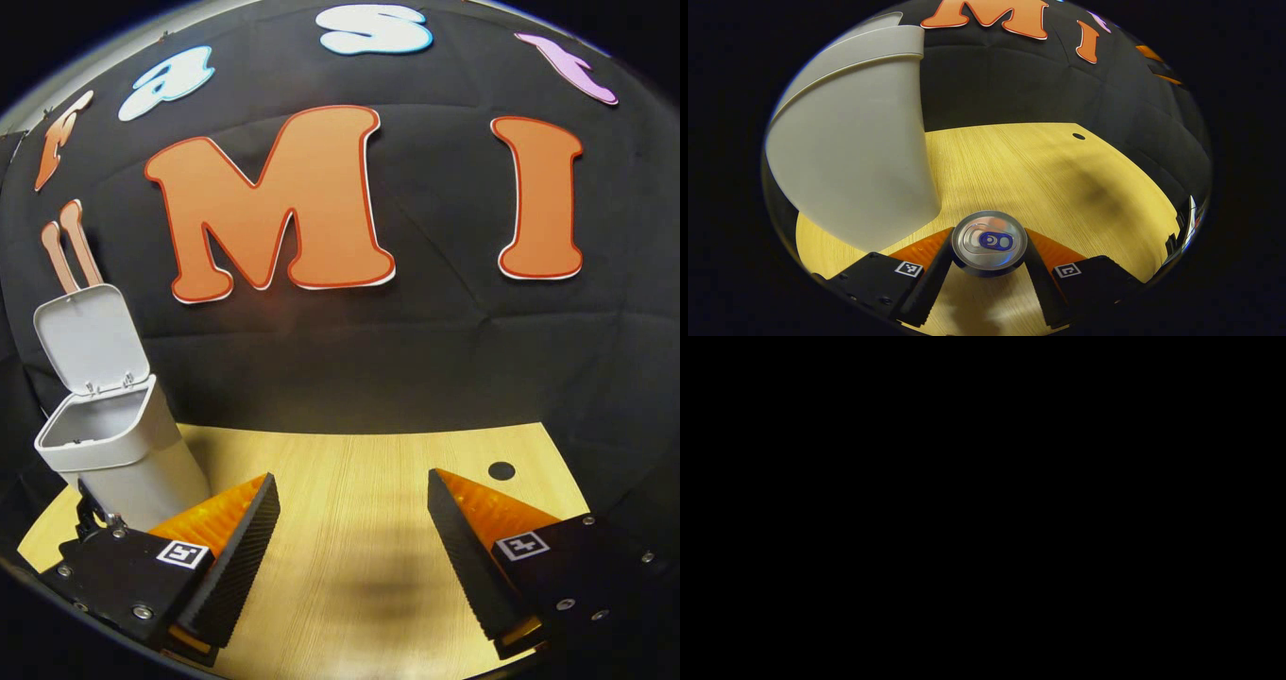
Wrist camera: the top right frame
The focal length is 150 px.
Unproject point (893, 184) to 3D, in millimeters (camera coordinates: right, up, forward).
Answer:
(-117, -16, 161)

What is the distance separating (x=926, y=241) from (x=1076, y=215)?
27.8 centimetres

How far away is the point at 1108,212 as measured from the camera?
25.1 centimetres

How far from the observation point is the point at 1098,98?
0.54 meters

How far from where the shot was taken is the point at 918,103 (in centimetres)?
13.8

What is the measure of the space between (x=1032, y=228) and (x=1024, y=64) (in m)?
0.53

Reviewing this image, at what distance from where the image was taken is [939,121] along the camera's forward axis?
473 millimetres

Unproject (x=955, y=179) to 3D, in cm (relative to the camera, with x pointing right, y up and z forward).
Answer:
(-7.2, -1.6, 33.0)

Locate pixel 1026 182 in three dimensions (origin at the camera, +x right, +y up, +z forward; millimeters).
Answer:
(88, -24, 330)

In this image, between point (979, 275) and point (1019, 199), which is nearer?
point (979, 275)

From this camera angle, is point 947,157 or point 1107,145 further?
point 1107,145

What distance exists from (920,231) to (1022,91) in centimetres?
56.7

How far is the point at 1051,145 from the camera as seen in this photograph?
47.1cm

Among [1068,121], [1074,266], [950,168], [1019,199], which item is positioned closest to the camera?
[1074,266]

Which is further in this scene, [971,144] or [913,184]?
[971,144]

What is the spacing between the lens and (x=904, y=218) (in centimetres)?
19.5

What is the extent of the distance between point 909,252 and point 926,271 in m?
0.03

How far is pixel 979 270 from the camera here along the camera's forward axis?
0.10 meters

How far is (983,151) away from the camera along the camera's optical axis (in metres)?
0.42

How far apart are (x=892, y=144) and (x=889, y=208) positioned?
100mm

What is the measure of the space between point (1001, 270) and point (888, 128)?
0.18 m

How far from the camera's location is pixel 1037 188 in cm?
31.4

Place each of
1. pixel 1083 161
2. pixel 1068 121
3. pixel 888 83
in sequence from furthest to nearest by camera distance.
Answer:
pixel 1068 121 → pixel 1083 161 → pixel 888 83
